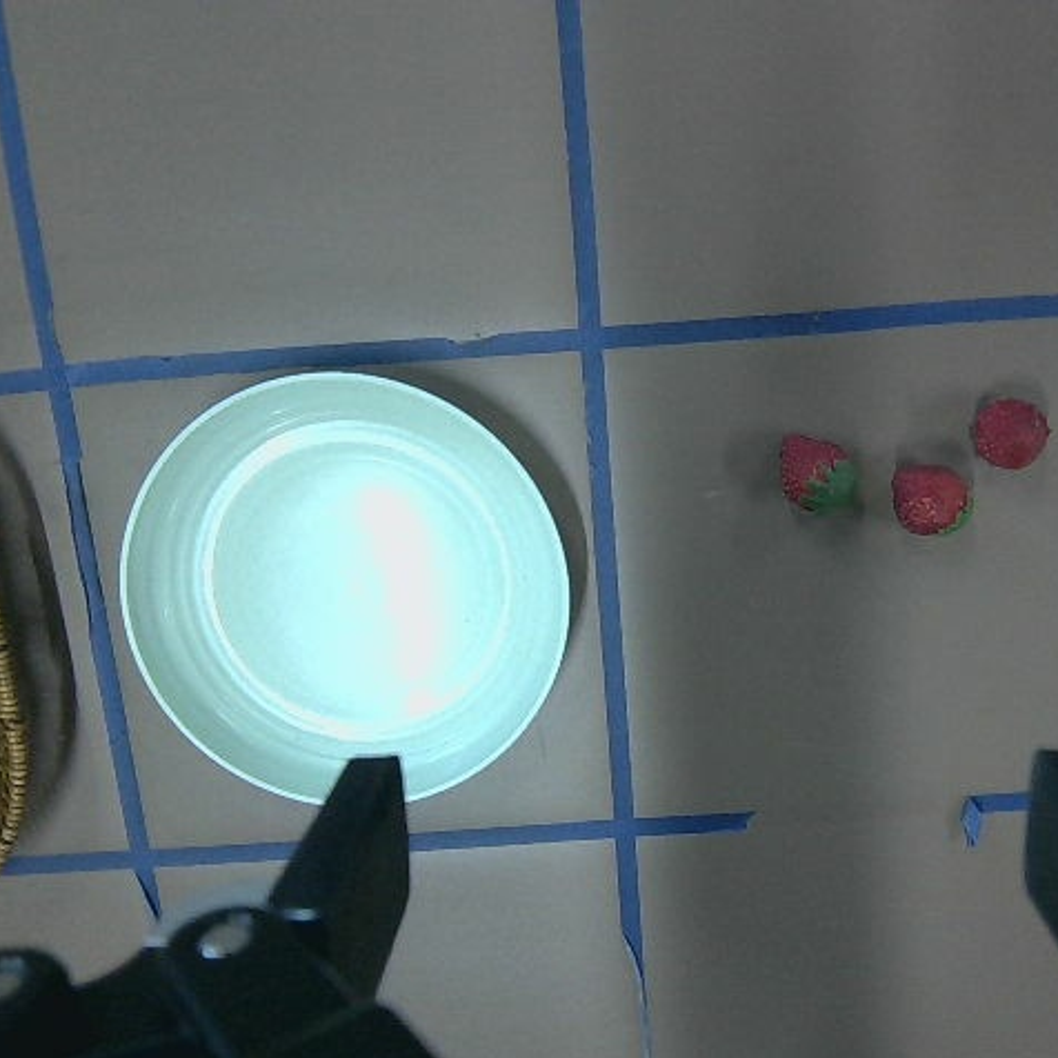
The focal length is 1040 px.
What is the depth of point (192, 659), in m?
0.477
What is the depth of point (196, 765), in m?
0.502
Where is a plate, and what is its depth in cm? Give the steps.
Location: (343, 572)
Edges: (121, 587), (567, 587)
Span in pixels = 567 - 121 = 446 px
Actual span ≈ 19.8 cm
Distance = focal length * actual span / span in pixels = 1040 * 19.8 / 446 = 46.2 cm
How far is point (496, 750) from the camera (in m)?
0.476
